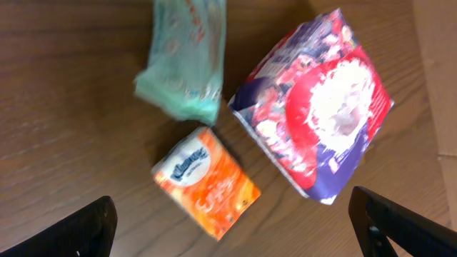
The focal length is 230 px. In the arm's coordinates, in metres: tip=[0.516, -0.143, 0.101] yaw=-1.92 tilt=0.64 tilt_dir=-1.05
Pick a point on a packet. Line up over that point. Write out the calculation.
Packet: at (198, 174)
Going straight down, the gripper lands at: (180, 181)
Error right in the image ≈ 0.013 m
Error up in the image ≈ 0.005 m
Image right, in the arm's axes = (cos(yaw), sin(yaw)) = (cos(-1.92), sin(-1.92)) = (-0.342, -0.940)
Image up, in the arm's axes = (-sin(yaw), cos(yaw)) = (0.940, -0.342)
Move = error right × image right + error up × image up = 0.013 × (-0.342, -0.940) + 0.005 × (0.940, -0.342) = (0.000, -0.014) m
Target = tip + move = (0.516, -0.143) + (0.000, -0.014) = (0.516, -0.157) m
Length of the move = √(0.000² + (-0.014)²) = 0.014 m
Lined up before the move (within 0.02 m)? 0.014 < 0.02, so yes
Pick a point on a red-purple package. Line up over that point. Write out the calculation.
Red-purple package: at (311, 103)
Going straight down, the gripper lands at: (180, 181)
Error right in the image ≈ 0.091 m
Error up in the image ≈ 0.058 m
Image right, in the arm's axes = (cos(yaw), sin(yaw)) = (cos(-1.92), sin(-1.92)) = (-0.342, -0.940)
Image up, in the arm's axes = (-sin(yaw), cos(yaw)) = (0.940, -0.342)
Move = error right × image right + error up × image up = 0.091 × (-0.342, -0.940) + 0.058 × (0.940, -0.342) = (0.023, -0.105) m
Target = tip + move = (0.516, -0.143) + (0.023, -0.105) = (0.539, -0.248) m
Length of the move = √(0.023² + (-0.105)²) = 0.107 m
Lined up before the move (within 0.02 m)? 0.107 ≥ 0.02, so no
